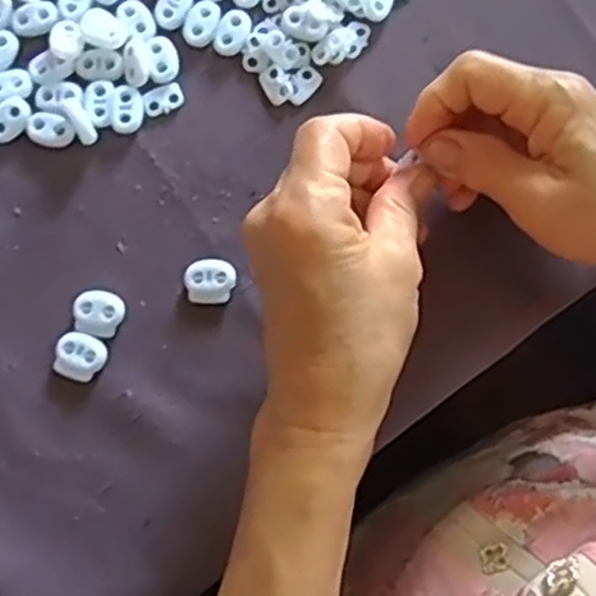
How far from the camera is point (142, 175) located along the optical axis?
14.81 inches

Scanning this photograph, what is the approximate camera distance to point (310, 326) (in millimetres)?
277

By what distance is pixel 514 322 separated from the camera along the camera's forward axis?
1.189 ft

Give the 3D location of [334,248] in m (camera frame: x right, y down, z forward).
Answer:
(0.013, -0.018, 0.274)

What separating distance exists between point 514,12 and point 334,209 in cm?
17.0

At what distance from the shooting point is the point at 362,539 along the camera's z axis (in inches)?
15.93

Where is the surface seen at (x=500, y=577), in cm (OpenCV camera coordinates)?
(8.2, 11.0, 31.8)

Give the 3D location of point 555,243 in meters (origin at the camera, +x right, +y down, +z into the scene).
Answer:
(0.100, -0.021, 0.296)

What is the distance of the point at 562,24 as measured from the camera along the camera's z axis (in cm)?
36.7

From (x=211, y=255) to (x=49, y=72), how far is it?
11.9 cm

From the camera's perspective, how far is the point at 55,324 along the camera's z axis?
0.371 metres

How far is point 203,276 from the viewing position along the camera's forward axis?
0.361 m

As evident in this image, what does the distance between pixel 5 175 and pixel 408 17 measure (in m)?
0.205

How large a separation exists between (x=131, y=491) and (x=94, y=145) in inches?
6.23

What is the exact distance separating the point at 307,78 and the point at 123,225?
0.361 feet

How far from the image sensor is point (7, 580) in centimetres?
35.6

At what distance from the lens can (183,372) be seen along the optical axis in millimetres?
363
